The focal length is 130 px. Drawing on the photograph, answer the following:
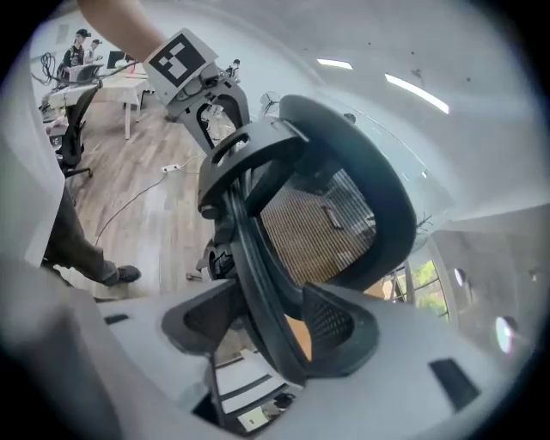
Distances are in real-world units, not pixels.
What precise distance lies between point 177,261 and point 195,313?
1.080 m

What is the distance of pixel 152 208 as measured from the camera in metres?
0.919

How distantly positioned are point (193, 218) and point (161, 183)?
21.96 inches

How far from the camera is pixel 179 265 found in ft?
2.715

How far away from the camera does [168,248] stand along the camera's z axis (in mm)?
845

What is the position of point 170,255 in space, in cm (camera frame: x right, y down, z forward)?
(-78.1, 28.8, 82.6)

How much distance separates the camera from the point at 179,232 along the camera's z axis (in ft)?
3.171

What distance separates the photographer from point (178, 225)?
39.08 inches

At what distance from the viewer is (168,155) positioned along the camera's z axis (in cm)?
130.4

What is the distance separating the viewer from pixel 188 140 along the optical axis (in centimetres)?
166.5

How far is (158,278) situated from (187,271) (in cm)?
22.0

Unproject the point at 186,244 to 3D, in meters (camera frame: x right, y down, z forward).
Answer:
(-0.709, 0.219, 0.954)

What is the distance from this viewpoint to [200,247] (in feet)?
3.321

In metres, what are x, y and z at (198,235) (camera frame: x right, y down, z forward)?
(-0.652, 0.157, 1.058)

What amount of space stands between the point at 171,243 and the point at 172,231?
112 mm

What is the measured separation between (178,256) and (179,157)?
1305mm

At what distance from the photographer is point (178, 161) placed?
4.402 feet
